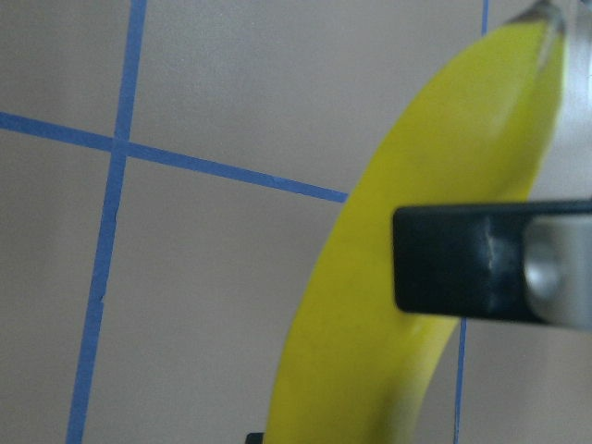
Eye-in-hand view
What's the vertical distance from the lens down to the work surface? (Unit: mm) 311 mm
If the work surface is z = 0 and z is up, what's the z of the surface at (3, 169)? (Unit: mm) 0 mm
